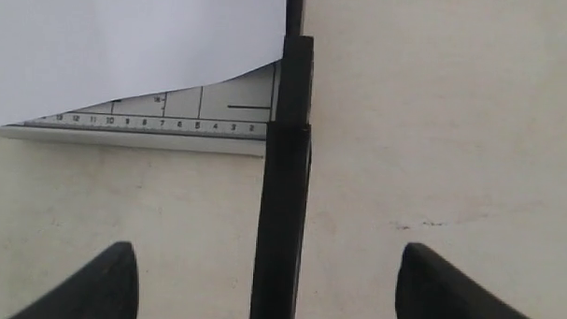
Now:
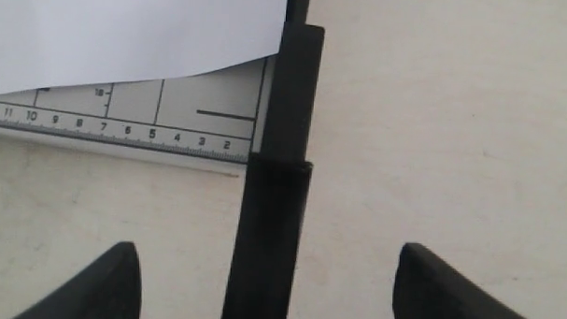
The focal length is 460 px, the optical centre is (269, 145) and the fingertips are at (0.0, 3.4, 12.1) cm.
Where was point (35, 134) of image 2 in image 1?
[112, 133]
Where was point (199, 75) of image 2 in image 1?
[227, 81]
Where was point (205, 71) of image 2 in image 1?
[231, 77]
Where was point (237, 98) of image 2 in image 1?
[257, 95]
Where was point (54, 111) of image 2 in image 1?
[126, 116]
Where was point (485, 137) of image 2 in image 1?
[451, 110]
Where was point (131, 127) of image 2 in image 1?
[182, 122]
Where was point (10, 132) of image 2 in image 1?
[95, 133]
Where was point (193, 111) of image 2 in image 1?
[225, 107]
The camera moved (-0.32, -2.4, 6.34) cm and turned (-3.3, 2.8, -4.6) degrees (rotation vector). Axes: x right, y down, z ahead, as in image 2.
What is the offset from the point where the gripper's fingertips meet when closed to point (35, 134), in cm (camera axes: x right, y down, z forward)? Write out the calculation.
Match in image 1: (112, 133)
Lens distortion: small
With the camera's turn undone = (112, 133) rotated by (3.3, -2.8, 4.6) degrees = (88, 92)
Shift in x = 88 − 35 = 53 px
Pixels from centre = 88 − 269 = -181 px
Depth = (focal length × move right − pixels from centre × move ahead) ÷ shift = (460 × (-0.32) − (-181) × 6.34) ÷ 53 = (-147.2 − (-1147.54)) ÷ 53 = 1000.34 ÷ 53 = 18.9 cm
Right of the camera = (x − centre x) × depth ÷ focal length = (35 − 269) × 18.9 ÷ 460 = -9.6 cm
Down from the camera = (y − centre y) × depth ÷ focal length = (134 − 145) × 18.9 ÷ 460 = -0.5 cm
Offset = (right, down, depth) − fingertips = (-9.6, -0.5, 18.9) − (0.0, 3.4, 12.1) = (-9.6, -3.9, 6.8) cm
Would closing now pinch that exact spot? no
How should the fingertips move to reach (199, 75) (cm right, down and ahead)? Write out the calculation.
Match in image 1: (227, 81)
Lens distortion: small
With the camera's turn undone = (227, 81) rotated by (3.3, -2.8, 4.6) degrees = (210, 49)
Shift in y = 49 − 75 = -26 px
Pixels from centre = 49 − 145 = -96 px
Depth = (focal length × move down − pixels from centre × move ahead) ÷ shift = (460 × (-2.4) − (-96) × 6.34) ÷ (-26) = (-1104 − (-608.64)) ÷ (-26) = -495.36 ÷ (-26) = 19.1 cm
Right of the camera = (x − centre x) × depth ÷ focal length = (199 − 269) × 19.1 ÷ 460 = -2.9 cm
Down from the camera = (y − centre y) × depth ÷ focal length = (75 − 145) × 19.1 ÷ 460 = -2.9 cm
Offset = (right, down, depth) − fingertips = (-2.9, -2.9, 19.1) − (0.0, 3.4, 12.1) = (-2.9, -6.3, 7.0) cm
Would closing now pinch that exact spot? no
